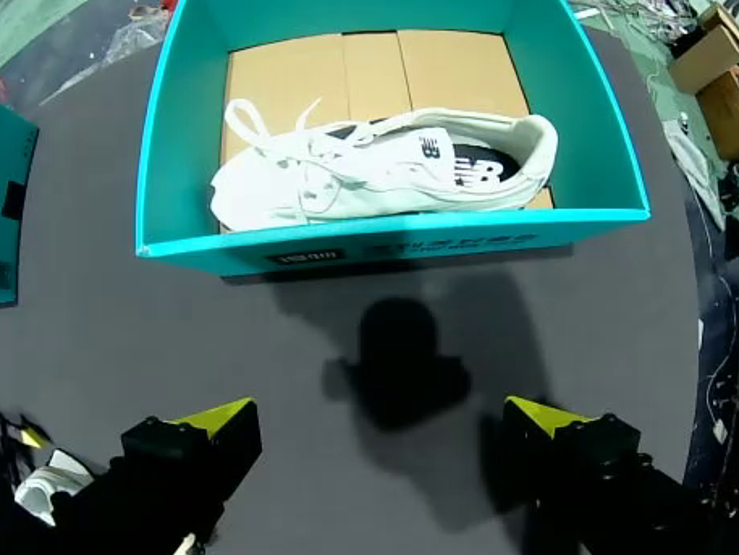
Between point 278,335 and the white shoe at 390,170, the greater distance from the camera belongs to point 278,335.
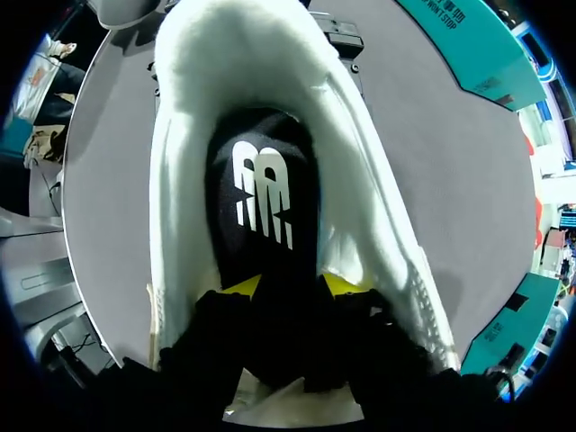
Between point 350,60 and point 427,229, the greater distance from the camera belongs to point 427,229.
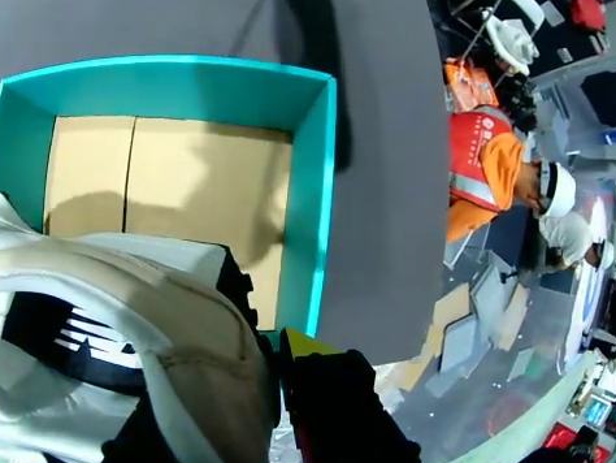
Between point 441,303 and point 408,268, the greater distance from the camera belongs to point 441,303.
